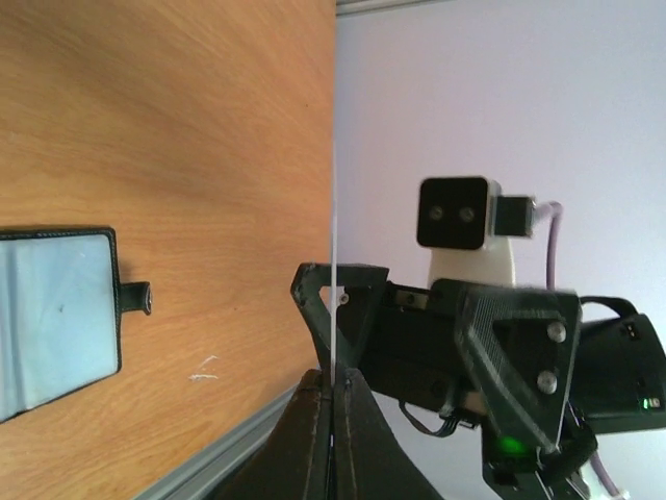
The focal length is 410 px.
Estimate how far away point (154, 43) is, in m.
0.33
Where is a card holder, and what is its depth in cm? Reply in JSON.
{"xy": [63, 296], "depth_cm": 24.5}
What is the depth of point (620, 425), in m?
0.23
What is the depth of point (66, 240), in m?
0.25
